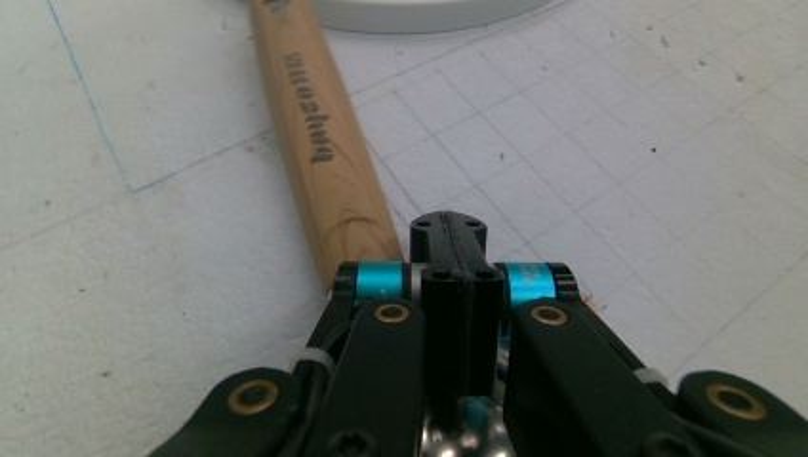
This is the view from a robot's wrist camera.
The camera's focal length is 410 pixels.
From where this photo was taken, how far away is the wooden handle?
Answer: 107 millimeters
